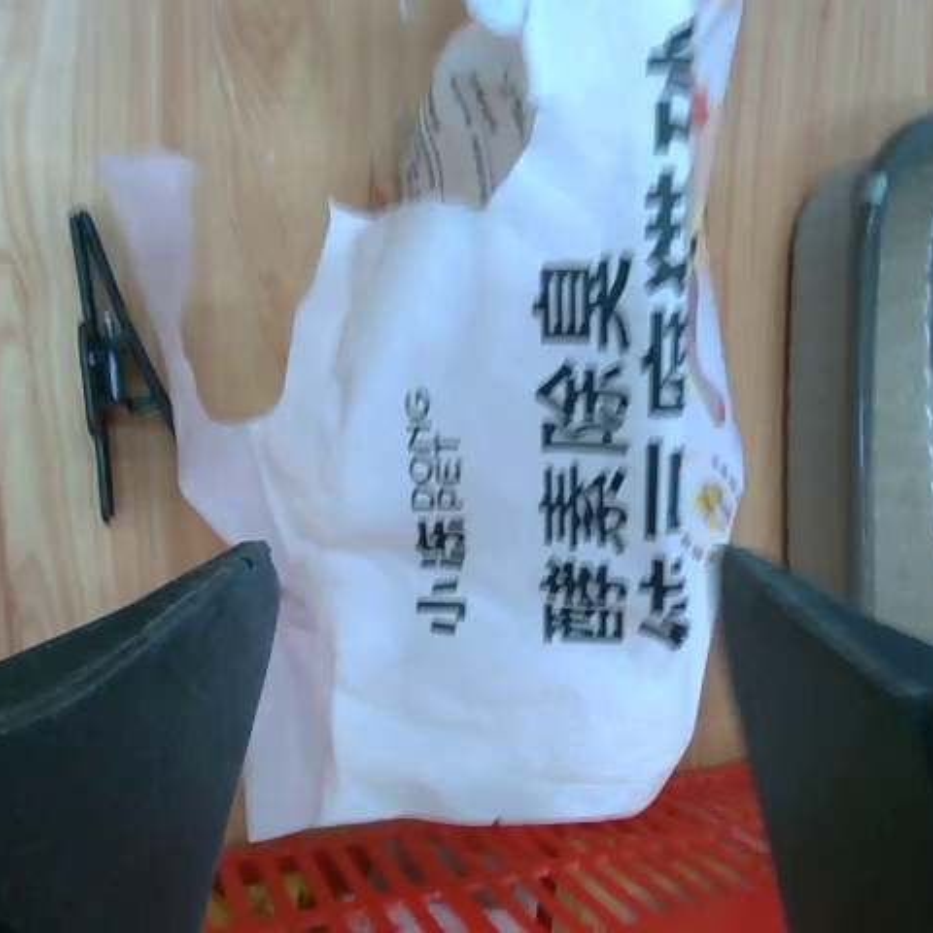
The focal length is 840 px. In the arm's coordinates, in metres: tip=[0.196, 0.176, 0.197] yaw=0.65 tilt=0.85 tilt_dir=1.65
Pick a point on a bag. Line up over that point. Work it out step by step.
Bag: pixel (481, 477)
Where the gripper would land: (302, 475)
Offset right in the picture ~ 0.037 m
Offset up in the picture ~ 0.001 m
Picture right, in the arm's axes = (cos(yaw), sin(yaw)) = (cos(0.65), sin(0.65)) = (0.796, 0.605)
Picture up, in the arm's axes = (-sin(yaw), cos(yaw)) = (-0.605, 0.796)
Move = offset right * picture right + offset up * picture up = 0.037 * (0.796, 0.605) + 0.001 * (-0.605, 0.796) = (0.029, 0.023) m
New position = tip + move = (0.196, 0.176) + (0.029, 0.023) = (0.225, 0.199) m
Distance to move = sqrt(0.029**2 + 0.023**2) = 0.037 m
Lined up to begin with (within 0.02 m)? 0.037 >= 0.02, so no
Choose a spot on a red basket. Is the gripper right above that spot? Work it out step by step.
Red basket: pixel (663, 869)
Where the gripper would land: (302, 475)
Offset right in the picture ~ 0.140 m
Offset up in the picture ~ -0.181 m
Picture right, in the arm's axes = (cos(yaw), sin(yaw)) = (cos(0.65), sin(0.65)) = (0.796, 0.605)
Picture up, in the arm's axes = (-sin(yaw), cos(yaw)) = (-0.605, 0.796)
Move = offset right * picture right + offset up * picture up = 0.140 * (0.796, 0.605) + (-0.181) * (-0.605, 0.796) = (0.221, -0.059) m
New position = tip + move = (0.196, 0.176) + (0.221, -0.059) = (0.417, 0.117) m
Distance to move = sqrt(0.221**2 + (-0.059)**2) = 0.229 m
Lined up (within 0.02 m)? 0.229 >= 0.02, so no
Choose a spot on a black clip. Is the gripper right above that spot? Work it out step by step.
Black clip: pixel (109, 339)
Where the gripper would land: (302, 475)
Offset right in the picture ~ -0.036 m
Offset up in the picture ~ 0.036 m
Picture right, in the arm's axes = (cos(yaw), sin(yaw)) = (cos(0.65), sin(0.65)) = (0.796, 0.605)
Picture up, in the arm's axes = (-sin(yaw), cos(yaw)) = (-0.605, 0.796)
Move = offset right * picture right + offset up * picture up = -0.036 * (0.796, 0.605) + 0.036 * (-0.605, 0.796) = (-0.050, 0.007) m
New position = tip + move = (0.196, 0.176) + (-0.050, 0.007) = (0.146, 0.183) m
Distance to move = sqrt((-0.050)**2 + 0.007**2) = 0.050 m
Lined up (within 0.02 m)? 0.050 >= 0.02, so no
